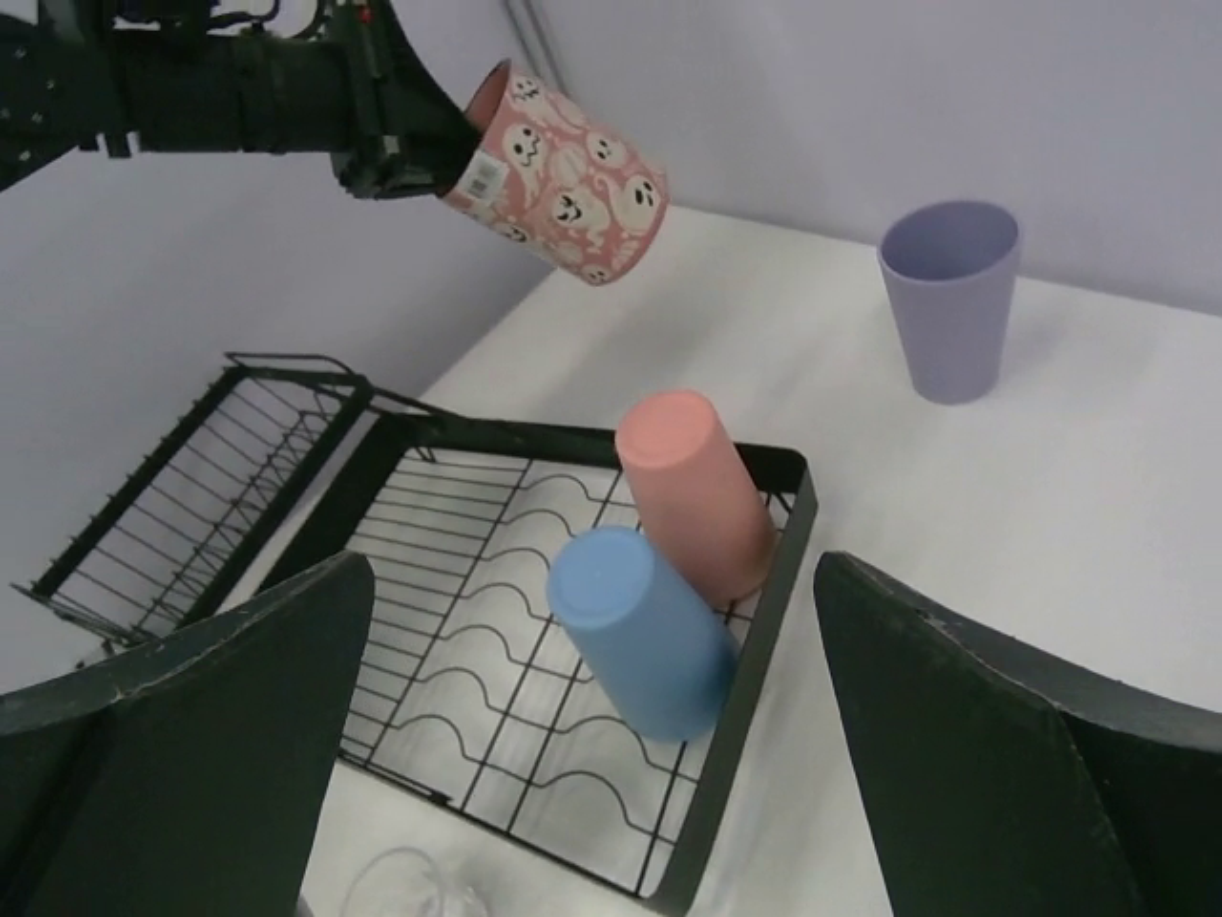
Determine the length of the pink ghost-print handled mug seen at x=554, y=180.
roughly 4.9 in

